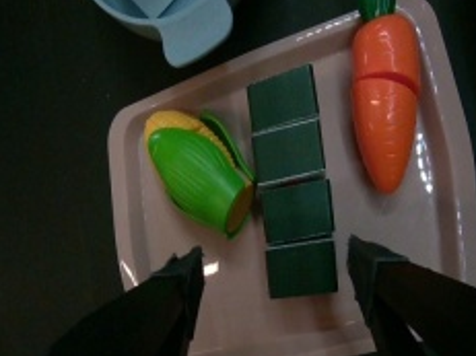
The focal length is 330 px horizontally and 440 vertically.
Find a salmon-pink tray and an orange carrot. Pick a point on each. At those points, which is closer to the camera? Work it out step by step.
Salmon-pink tray: at (217, 303), depth ≈ 21.9 cm
Orange carrot: at (384, 85), depth ≈ 16.9 cm
Comparison: 16.9 < 21.9
Closer to the camera: orange carrot
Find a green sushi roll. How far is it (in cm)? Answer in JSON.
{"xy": [196, 169], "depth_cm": 18.1}
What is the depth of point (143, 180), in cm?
23.1
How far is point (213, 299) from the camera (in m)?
0.220
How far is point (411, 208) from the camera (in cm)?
19.7
